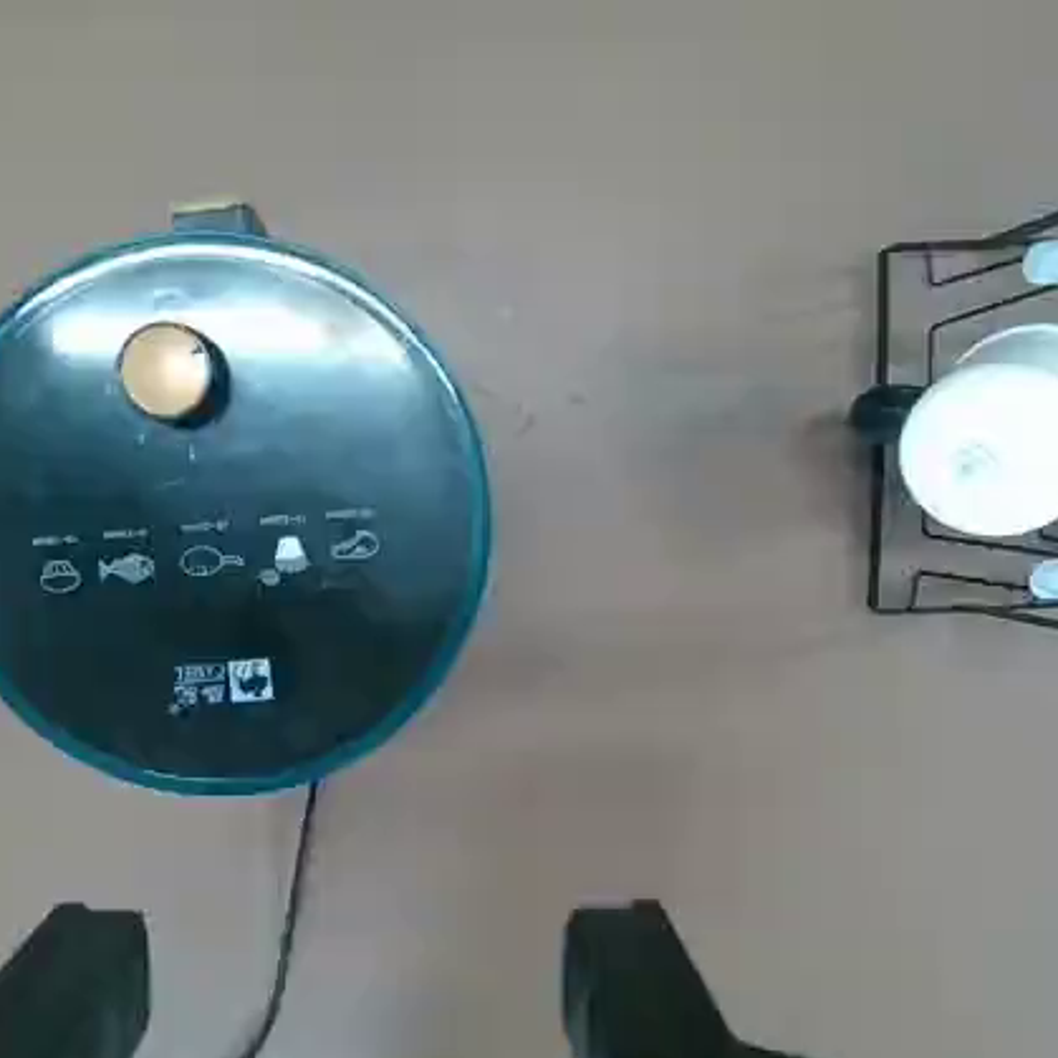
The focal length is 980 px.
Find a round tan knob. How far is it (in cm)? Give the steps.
Location: (167, 364)
Edges: (166, 324), (166, 420)
Size in the image = 420 - 324 = 96 px
Real size ≈ 3.2 cm
Depth = focal length · real size / size in the image = 980 · 3.2 / 96 = 32.7 cm
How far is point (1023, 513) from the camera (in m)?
0.476
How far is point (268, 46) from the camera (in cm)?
58.3
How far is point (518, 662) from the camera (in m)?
0.639
